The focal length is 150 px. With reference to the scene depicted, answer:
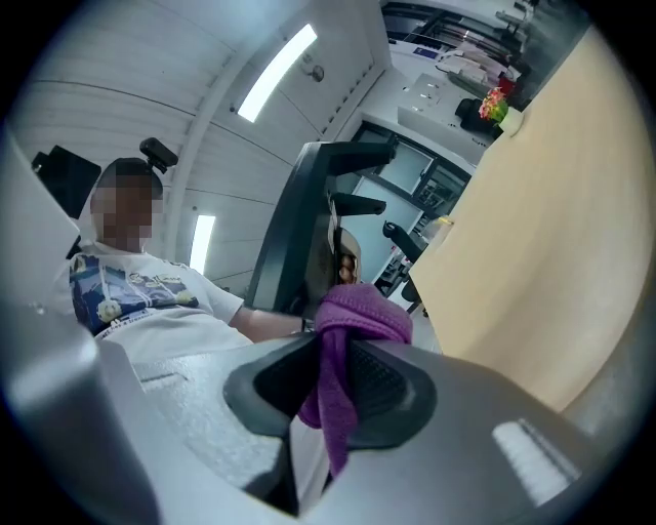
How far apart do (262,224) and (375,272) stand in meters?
2.118

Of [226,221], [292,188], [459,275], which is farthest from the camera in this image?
[226,221]

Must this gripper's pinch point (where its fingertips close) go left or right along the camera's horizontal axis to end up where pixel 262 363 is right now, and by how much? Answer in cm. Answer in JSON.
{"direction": "left", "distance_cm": 2.7}

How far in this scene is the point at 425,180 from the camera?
2119mm

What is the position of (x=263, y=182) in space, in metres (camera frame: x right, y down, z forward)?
(-0.974, -1.101, 1.995)

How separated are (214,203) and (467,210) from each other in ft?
7.593

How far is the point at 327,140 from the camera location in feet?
7.335

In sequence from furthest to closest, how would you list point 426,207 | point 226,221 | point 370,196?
point 370,196 > point 426,207 > point 226,221

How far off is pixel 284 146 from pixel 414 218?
2236mm

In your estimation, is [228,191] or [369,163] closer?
[369,163]

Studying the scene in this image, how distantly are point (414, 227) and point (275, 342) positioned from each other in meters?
2.686

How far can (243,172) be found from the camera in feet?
5.373

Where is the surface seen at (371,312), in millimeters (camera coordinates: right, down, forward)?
(26, 35, 97)

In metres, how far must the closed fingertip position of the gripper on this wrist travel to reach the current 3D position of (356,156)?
0.174

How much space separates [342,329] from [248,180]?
2274 millimetres

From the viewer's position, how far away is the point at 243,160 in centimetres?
152.5

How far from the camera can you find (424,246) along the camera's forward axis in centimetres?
231.0

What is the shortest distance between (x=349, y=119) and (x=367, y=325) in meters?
3.072

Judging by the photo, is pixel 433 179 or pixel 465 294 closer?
pixel 465 294

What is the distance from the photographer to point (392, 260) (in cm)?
247.0

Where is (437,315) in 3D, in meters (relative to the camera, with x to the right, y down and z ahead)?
(0.280, 0.150, 0.356)

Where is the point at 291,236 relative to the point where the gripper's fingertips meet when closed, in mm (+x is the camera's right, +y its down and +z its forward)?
(-22, -69, 1)

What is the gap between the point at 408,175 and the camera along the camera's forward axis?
2229mm

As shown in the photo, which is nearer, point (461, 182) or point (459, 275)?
point (459, 275)

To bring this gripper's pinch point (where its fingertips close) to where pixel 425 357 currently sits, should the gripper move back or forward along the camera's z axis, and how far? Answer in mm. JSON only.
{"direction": "back", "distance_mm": 40}

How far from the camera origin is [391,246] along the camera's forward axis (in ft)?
8.128

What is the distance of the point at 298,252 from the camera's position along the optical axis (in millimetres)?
104
